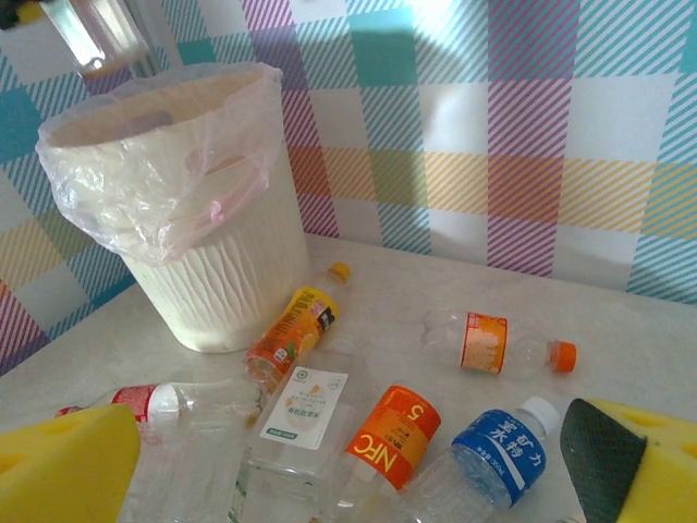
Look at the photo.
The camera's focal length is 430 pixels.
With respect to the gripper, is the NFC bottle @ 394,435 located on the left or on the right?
Right

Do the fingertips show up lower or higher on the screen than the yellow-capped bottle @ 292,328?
Lower

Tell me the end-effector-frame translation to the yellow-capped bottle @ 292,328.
Left by 2.5 inches, down by 8.5 inches and forward by 13.6 inches

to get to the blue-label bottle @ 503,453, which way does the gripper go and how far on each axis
Right by 4.8 inches, down by 8.0 inches and forward by 6.4 inches

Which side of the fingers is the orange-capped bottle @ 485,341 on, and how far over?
Right by 5.6 inches

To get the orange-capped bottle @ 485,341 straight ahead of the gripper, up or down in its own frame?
Down

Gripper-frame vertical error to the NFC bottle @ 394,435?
Down by 8.6 inches

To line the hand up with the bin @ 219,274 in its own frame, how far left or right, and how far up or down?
Left by 5.7 inches and down by 6.1 inches

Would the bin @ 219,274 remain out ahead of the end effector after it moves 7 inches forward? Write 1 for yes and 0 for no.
1

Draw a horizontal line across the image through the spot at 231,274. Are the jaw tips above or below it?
Below

